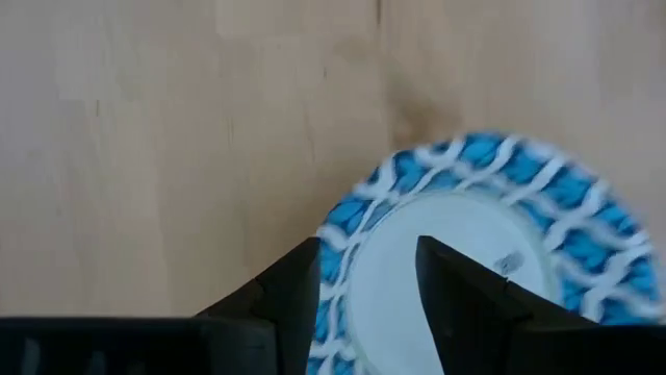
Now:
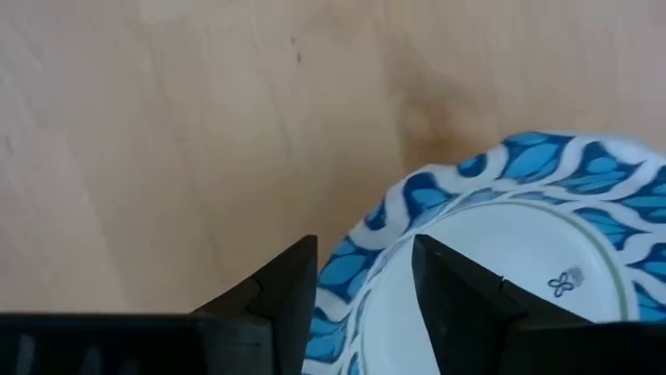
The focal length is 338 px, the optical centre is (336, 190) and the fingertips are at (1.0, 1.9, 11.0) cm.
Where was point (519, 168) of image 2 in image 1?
[470, 153]
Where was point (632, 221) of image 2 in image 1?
[550, 209]
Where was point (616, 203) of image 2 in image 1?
[537, 192]
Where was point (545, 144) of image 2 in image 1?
[488, 136]
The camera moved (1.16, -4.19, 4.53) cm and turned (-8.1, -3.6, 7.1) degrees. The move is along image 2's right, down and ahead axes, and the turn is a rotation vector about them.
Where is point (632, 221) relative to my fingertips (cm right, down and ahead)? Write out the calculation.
Same point in image 1: (550, 209)
Lens distortion: small
Without the rotation = (550, 209) rotated by (8.1, 3.6, -7.1) degrees = (581, 132)
Parallax in y = 132 - 221 = -89 px
Pixels from centre = 132 - 190 = -58 px
Depth = (focal length * move down - pixels from centre * move ahead) / parallax = (338 * (-4.19) - (-58) * 4.53) / (-89) = (-1416.22 - (-262.74)) / (-89) = -1153.48 / (-89) = 13.0 cm
Right of the camera ≈ 11.6 cm
Down from the camera ≈ 1.2 cm
Offset = (right, down, depth) - fingertips = (11.6, 1.2, 13.0) - (1.0, 1.9, 11.0) = (10.6, -0.7, 2.0) cm
If I closed now, would that point be between the fingertips? no
